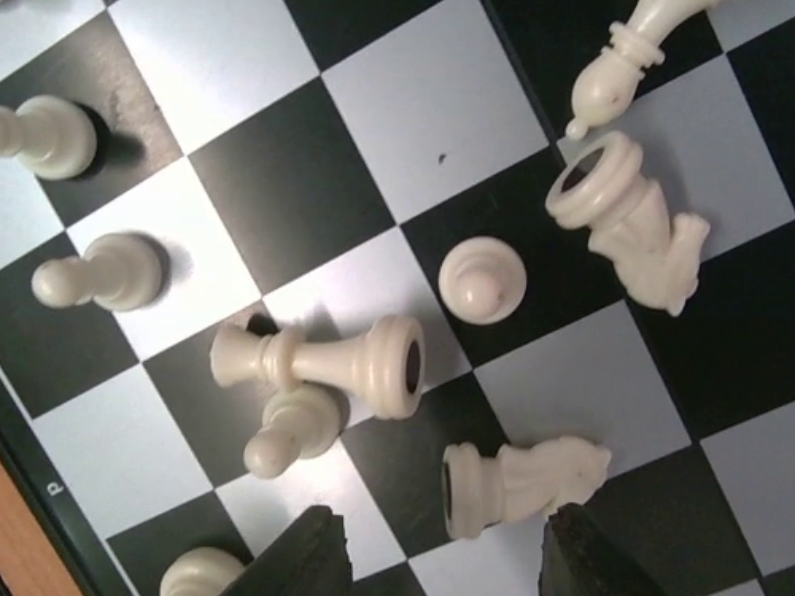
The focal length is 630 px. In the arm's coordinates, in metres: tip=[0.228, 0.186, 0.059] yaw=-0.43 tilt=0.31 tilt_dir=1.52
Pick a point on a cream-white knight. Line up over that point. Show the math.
Cream-white knight: at (652, 250)
Spot straight below the gripper: (454, 491)
Gap right in the image ~ 0.033 m
Gap up in the image ~ 0.043 m
Image right, in the arm's axes = (cos(yaw), sin(yaw)) = (cos(-0.43), sin(-0.43)) = (0.909, -0.417)
Image up, in the arm's axes = (-sin(yaw), cos(yaw)) = (0.417, 0.909)
Move = gap right * image right + gap up * image up = 0.033 * (0.909, -0.417) + 0.043 * (0.417, 0.909) = (0.048, 0.025) m
Target = tip + move = (0.228, 0.186) + (0.048, 0.025) = (0.276, 0.211) m
Distance to move = sqrt(0.048**2 + 0.025**2) = 0.054 m
Lined up before moving (within 0.02 m)? 0.054 >= 0.02, so no
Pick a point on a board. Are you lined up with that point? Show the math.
Board: at (320, 110)
Spot straight below the gripper: (454, 491)
Gap right in the image ~ -0.027 m
Gap up in the image ~ 0.068 m
Image right, in the arm's axes = (cos(yaw), sin(yaw)) = (cos(-0.43), sin(-0.43)) = (0.909, -0.417)
Image up, in the arm's axes = (-sin(yaw), cos(yaw)) = (0.417, 0.909)
Move = gap right * image right + gap up * image up = -0.027 * (0.909, -0.417) + 0.068 * (0.417, 0.909) = (0.004, 0.073) m
Target = tip + move = (0.228, 0.186) + (0.004, 0.073) = (0.232, 0.259) m
Distance to move = sqrt(0.004**2 + 0.073**2) = 0.073 m
Lined up (within 0.02 m)? 0.073 >= 0.02, so no
